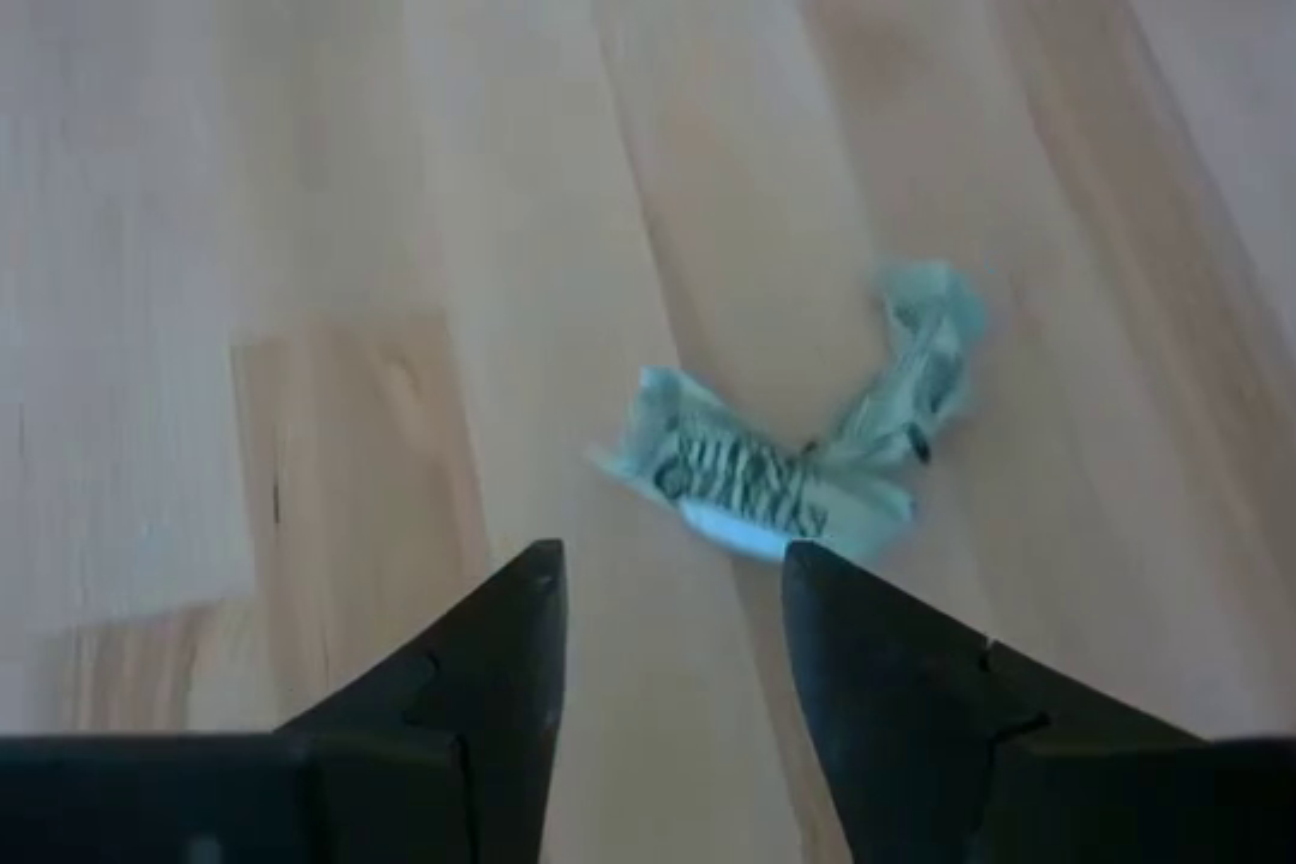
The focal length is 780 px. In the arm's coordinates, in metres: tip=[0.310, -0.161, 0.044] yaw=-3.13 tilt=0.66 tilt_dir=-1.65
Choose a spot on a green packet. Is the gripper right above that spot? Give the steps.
Green packet: at (762, 495)
Where the gripper would land: (649, 602)
Error right in the picture ≈ 0.019 m
Error up in the picture ≈ 0.018 m
Picture right, in the arm's axes = (cos(yaw), sin(yaw)) = (cos(-3.13), sin(-3.13)) = (-1.000, -0.012)
Picture up, in the arm's axes = (-sin(yaw), cos(yaw)) = (0.012, -1.000)
Move = error right × picture right + error up × picture up = 0.019 × (-1.000, -0.012) + 0.018 × (0.012, -1.000) = (-0.019, -0.018) m
Target = tip + move = (0.310, -0.161) + (-0.019, -0.018) = (0.291, -0.179) m
Length of the move = √((-0.019)² + (-0.018)²) = 0.026 m
Lined up (within 0.02 m)? 0.026 ≥ 0.02, so no
